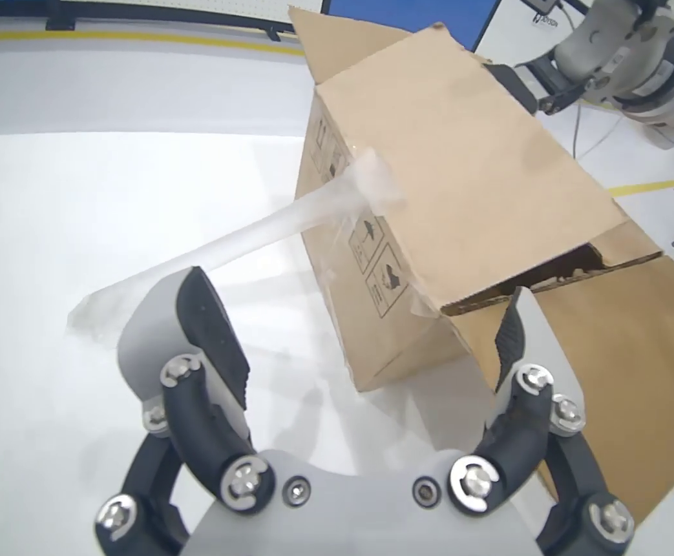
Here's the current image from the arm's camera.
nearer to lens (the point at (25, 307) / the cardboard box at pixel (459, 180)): the cardboard box at pixel (459, 180)
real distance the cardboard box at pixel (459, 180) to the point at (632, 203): 10.0ft
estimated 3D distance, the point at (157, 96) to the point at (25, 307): 5.0ft
